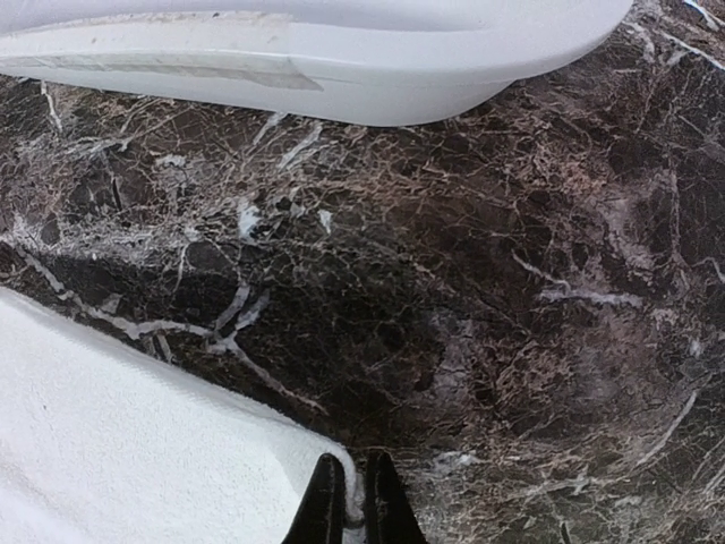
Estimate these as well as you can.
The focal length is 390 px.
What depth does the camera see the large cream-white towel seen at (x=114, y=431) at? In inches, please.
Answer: 6 inches.
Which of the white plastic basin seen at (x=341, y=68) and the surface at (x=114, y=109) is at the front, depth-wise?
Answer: The white plastic basin seen at (x=341, y=68).
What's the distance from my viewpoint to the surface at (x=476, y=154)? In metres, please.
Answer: 0.14 metres.
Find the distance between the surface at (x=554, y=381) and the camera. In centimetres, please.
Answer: 13 centimetres.
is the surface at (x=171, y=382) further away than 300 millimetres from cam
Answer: No.
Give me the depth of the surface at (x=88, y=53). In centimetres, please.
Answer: 7 centimetres.
